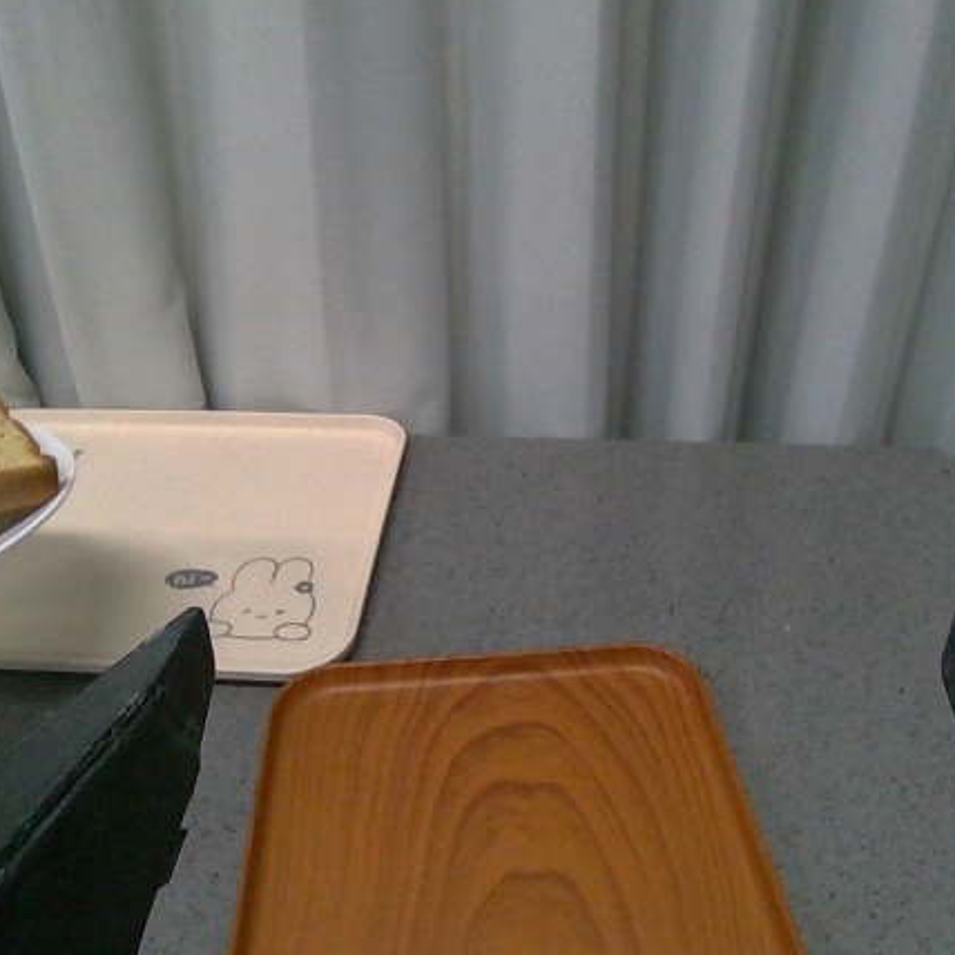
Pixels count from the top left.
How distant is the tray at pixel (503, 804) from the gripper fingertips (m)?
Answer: Approximately 0.336 m
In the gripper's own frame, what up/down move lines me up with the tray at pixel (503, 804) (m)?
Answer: Down: 0.279 m
